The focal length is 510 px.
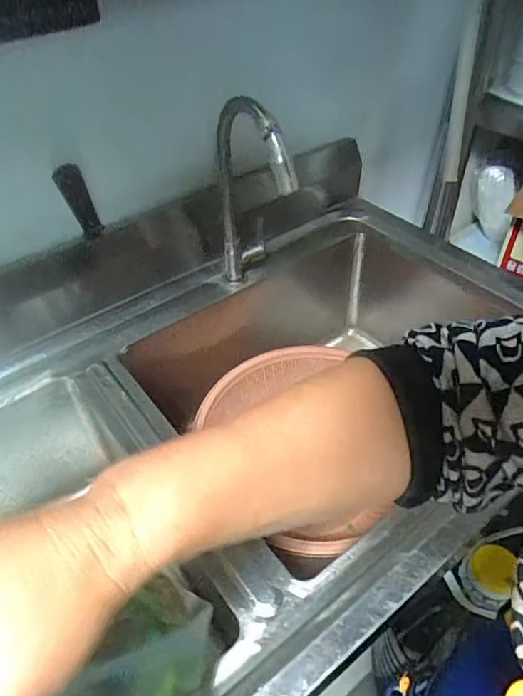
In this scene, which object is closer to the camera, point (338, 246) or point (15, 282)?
point (15, 282)

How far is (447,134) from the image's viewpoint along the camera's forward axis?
983 millimetres

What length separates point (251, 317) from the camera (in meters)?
0.980

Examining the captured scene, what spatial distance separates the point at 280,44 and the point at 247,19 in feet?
0.327

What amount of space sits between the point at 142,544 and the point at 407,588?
1.204 feet

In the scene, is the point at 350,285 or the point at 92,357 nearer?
the point at 92,357

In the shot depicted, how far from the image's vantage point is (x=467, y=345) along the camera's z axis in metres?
0.261

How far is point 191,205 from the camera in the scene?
0.785 meters

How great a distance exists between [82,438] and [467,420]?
2.097 ft

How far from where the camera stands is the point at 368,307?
102.0 centimetres

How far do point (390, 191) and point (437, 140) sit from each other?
19.2 cm

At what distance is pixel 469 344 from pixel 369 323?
781 millimetres

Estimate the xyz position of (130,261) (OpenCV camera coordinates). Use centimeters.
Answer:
(-21.2, -13.9, 81.5)

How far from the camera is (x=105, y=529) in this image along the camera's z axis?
178 millimetres

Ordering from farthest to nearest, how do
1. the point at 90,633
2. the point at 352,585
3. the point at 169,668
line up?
the point at 352,585 → the point at 169,668 → the point at 90,633

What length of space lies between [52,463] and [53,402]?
12.5 centimetres

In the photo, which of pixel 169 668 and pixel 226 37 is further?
pixel 226 37

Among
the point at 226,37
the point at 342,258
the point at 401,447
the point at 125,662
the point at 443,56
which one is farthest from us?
the point at 342,258

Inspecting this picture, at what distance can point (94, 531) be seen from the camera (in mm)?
176

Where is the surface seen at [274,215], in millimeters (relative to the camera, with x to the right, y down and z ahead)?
(23, -235, 897)

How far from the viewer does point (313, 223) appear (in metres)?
0.920

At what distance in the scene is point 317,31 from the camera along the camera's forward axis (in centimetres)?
71.4

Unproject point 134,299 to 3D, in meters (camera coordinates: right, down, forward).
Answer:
(-0.195, -0.075, 0.777)
